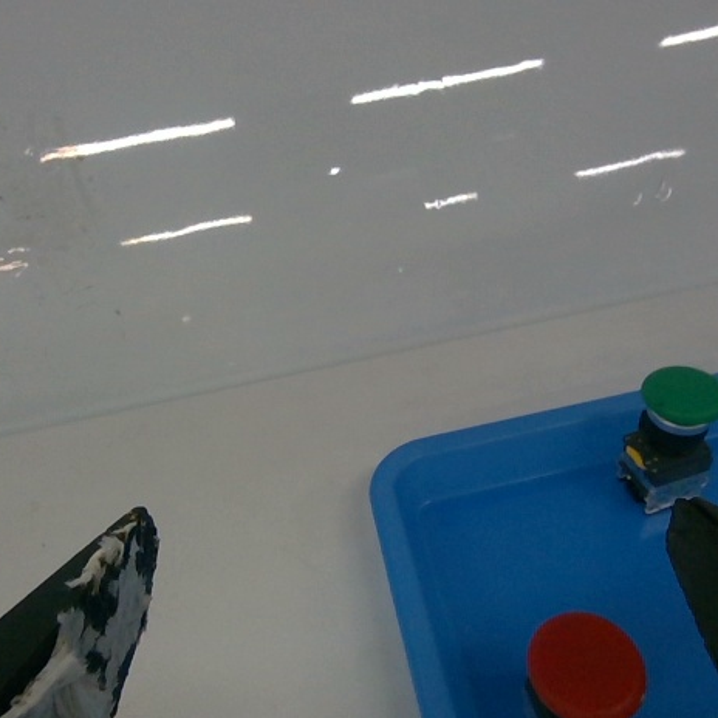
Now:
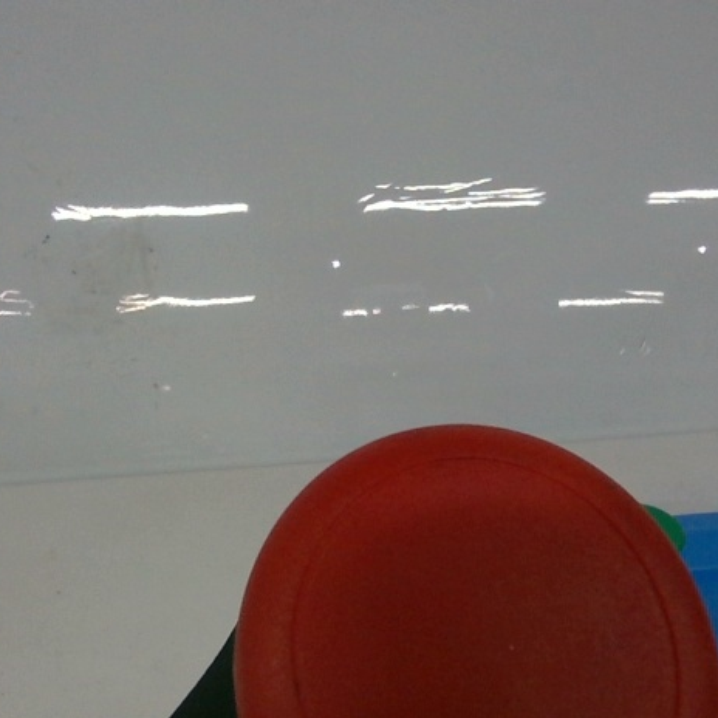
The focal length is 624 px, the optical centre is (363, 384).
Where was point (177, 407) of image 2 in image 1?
[144, 333]
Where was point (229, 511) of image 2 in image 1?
[215, 437]
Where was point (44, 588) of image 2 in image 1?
[26, 544]
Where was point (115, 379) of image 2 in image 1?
[70, 312]
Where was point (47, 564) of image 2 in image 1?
[27, 518]
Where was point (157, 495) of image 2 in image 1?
[137, 431]
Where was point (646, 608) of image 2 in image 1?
on the gripper
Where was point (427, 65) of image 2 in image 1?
out of view
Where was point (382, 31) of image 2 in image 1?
out of view
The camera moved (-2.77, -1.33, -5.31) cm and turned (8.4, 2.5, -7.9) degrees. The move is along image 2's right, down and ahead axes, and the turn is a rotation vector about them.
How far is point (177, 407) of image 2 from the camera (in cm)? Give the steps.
Match in image 1: (144, 333)
Lens distortion: small
Without the rotation = (144, 333) rotated by (-8.4, -2.5, 7.9) degrees = (117, 392)
Parallax in x = 117 - 177 = -60 px
Pixels from centre = 117 - 363 = -246 px
Depth = (focal length * move right - pixels from centre * move ahead) / parallax = (624 * (-2.77) - (-246) * (-5.31)) / (-60) = (-1728.48 - 1306.26) / (-60) = -3034.74 / (-60) = 50.6 cm
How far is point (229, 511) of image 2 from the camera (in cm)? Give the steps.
Match in image 1: (215, 437)
Lens distortion: small
Without the rotation = (215, 437) rotated by (-8.4, -2.5, 7.9) degrees = (170, 508)
Parallax in x = 170 - 229 = -59 px
Pixels from centre = 170 - 363 = -193 px
Depth = (focal length * move right - pixels from centre * move ahead) / parallax = (624 * (-2.77) - (-193) * (-5.31)) / (-59) = (-1728.48 - 1024.83) / (-59) = -2753.31 / (-59) = 46.7 cm
